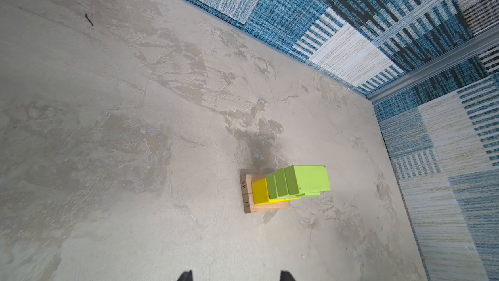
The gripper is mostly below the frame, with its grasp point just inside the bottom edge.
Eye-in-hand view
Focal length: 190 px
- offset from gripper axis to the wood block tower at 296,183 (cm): right 6.8, down 3.1
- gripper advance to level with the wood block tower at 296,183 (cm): 11.2
